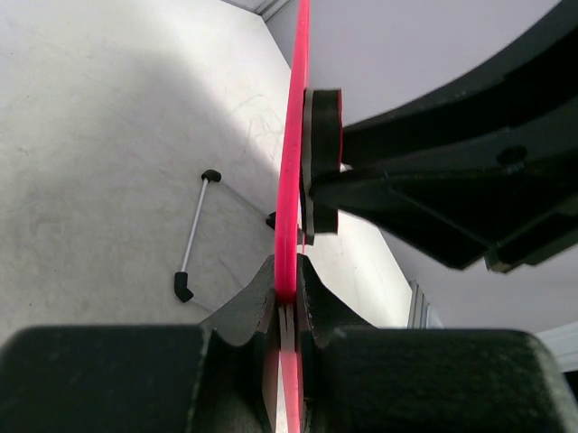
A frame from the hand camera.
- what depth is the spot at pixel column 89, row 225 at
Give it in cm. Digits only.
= 25.6
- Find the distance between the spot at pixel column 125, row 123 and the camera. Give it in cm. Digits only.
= 32.3
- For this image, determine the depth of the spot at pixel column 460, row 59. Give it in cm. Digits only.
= 69.5
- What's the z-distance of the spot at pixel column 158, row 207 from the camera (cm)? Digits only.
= 31.4
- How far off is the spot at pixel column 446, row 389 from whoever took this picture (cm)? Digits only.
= 3.0
